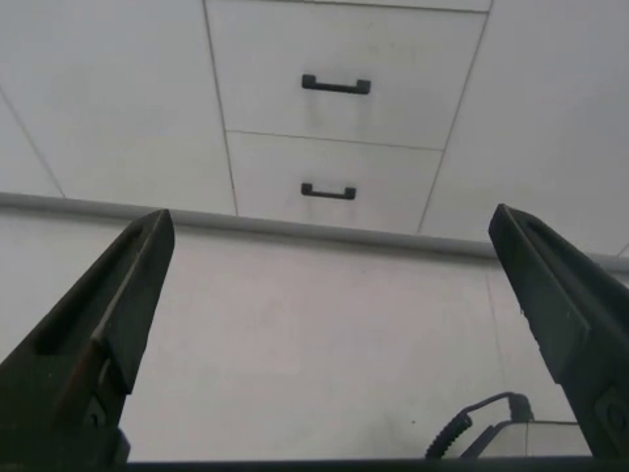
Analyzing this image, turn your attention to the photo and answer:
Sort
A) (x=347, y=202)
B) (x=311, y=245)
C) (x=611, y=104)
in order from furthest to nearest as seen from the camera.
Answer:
(x=311, y=245) > (x=347, y=202) > (x=611, y=104)

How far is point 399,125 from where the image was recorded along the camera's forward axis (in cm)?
70.0

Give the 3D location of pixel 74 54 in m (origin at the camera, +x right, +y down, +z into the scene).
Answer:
(-0.376, -0.284, 0.661)

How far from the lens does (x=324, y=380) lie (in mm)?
797

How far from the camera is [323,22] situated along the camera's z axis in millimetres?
590

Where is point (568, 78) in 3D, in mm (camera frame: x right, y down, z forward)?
(358, -223, 619)

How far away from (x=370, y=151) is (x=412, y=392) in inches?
17.45

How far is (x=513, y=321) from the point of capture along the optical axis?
0.898 m

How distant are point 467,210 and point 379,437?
1.457 feet

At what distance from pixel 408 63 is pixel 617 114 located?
0.331 meters

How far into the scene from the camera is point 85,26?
0.626 meters

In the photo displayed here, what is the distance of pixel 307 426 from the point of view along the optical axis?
74.6 centimetres

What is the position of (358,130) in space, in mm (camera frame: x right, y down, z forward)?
(71, -174, 716)

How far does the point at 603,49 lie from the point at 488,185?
26.4 cm

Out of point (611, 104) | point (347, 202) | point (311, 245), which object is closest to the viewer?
point (611, 104)

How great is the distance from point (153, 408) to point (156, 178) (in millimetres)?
432

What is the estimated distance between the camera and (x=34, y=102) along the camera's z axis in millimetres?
739

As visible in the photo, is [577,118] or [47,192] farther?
[47,192]

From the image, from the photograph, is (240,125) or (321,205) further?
(321,205)

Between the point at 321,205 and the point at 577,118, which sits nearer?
the point at 577,118

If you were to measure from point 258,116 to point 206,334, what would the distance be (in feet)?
1.412

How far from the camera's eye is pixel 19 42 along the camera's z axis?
0.655 m

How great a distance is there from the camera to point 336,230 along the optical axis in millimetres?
964
